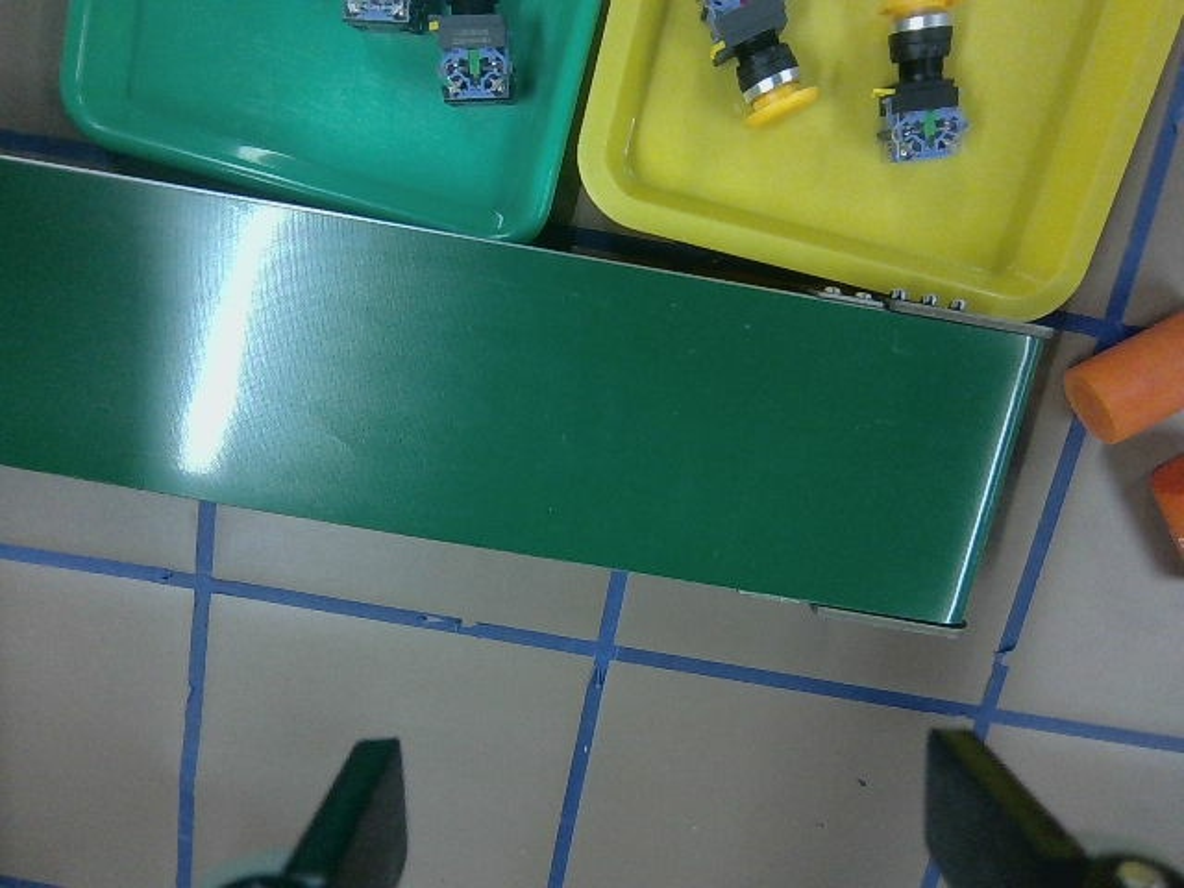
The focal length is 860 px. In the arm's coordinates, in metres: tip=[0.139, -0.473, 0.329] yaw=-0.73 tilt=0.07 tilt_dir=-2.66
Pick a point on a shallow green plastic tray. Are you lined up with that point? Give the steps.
Shallow green plastic tray: at (261, 93)
Going straight down, the gripper lands at: (634, 466)
Offset right in the picture ≈ -0.190 m
Offset up in the picture ≈ 0.190 m
Picture right, in the arm's axes = (cos(yaw), sin(yaw)) = (cos(-0.73), sin(-0.73)) = (0.745, -0.667)
Picture up, in the arm's axes = (-sin(yaw), cos(yaw)) = (0.667, 0.745)
Move = offset right × picture right + offset up × picture up = -0.190 × (0.745, -0.667) + 0.190 × (0.667, 0.745) = (-0.015, 0.268) m
Goal = tip + move = (0.139, -0.473) + (-0.015, 0.268) = (0.124, -0.205) m
Length of the move = √((-0.015)² + 0.268²) = 0.268 m
Lined up (within 0.02 m)? 0.268 ≥ 0.02, so no
